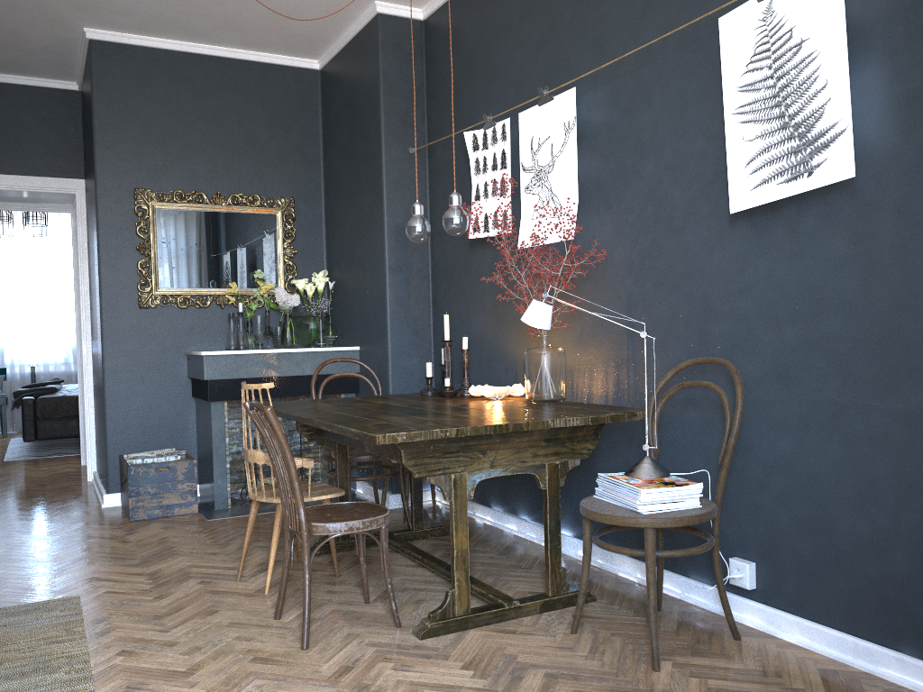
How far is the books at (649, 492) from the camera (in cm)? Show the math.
Edges: (596, 491), (702, 491)
Actual size ≈ 35.1 cm
Size in the image = 702 − 596 = 106 px
Focal length ≈ 800 px
Depth = focal length × actual size / size in the image = 800 × 35.1 / 106 = 264.9 cm
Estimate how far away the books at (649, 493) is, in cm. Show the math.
Edges: (595, 491), (702, 491)
Actual size ≈ 35.5 cm
Size in the image = 702 − 595 = 107 px
Depth = focal length × actual size / size in the image = 800 × 35.5 / 107 = 265.4 cm
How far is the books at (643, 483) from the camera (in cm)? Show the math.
Edges: (597, 479), (701, 486)
Actual size ≈ 34.8 cm
Size in the image = √((701 − 597)² + (486 − 479)²) = 104 px
Depth = focal length × actual size / size in the image = 800 × 34.8 / 104 = 267.7 cm
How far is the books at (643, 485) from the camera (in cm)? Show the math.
Edges: (596, 481), (702, 489)
Actual size ≈ 35.1 cm
Size in the image = √((702 − 596)² + (489 − 481)²) = 106 px
Depth = focal length × actual size / size in the image = 800 × 35.1 / 106 = 264.9 cm
